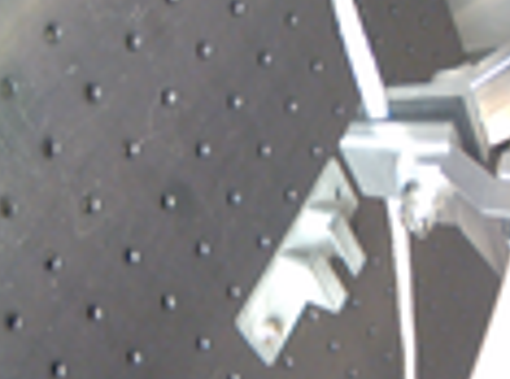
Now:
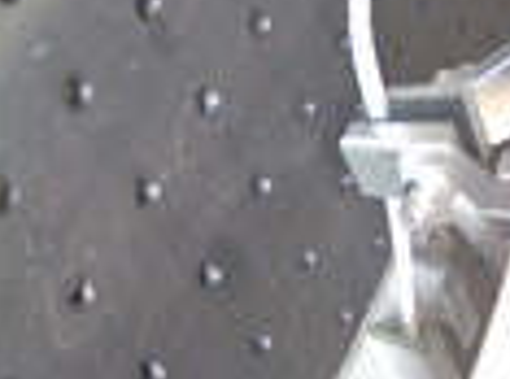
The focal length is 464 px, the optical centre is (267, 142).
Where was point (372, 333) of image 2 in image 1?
[285, 256]
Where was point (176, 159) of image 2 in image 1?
[148, 131]
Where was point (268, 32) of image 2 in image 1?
[210, 54]
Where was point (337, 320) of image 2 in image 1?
[258, 243]
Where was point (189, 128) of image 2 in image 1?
[157, 113]
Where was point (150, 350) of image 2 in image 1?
[131, 243]
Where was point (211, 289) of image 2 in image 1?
[168, 211]
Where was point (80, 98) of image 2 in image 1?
[93, 95]
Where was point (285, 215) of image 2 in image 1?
[219, 169]
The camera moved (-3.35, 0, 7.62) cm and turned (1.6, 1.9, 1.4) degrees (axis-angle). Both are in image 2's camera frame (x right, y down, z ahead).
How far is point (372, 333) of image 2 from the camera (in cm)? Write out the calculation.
Same point in image 1: (285, 256)
Lens distortion: too large to triangulate
Depth by eye ≈ 14.8 cm
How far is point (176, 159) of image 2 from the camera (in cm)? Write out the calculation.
Same point in image 1: (148, 131)
Lens distortion: small
With the camera's turn undone = (148, 131) rotated by (-1.6, -1.9, -1.4) degrees = (131, 147)
Parallax in x = 131 − 176 = -45 px
Pixels from centre = 131 − 267 = -136 px
Depth = (focal length × move right − pixels from centre × move ahead) ÷ parallax = (464 × (-3.35) − (-136) × 7.62) ÷ (-45) = (-1554.4 − (-1036.32)) ÷ (-45) = -518.08 ÷ (-45) = 11.5 cm
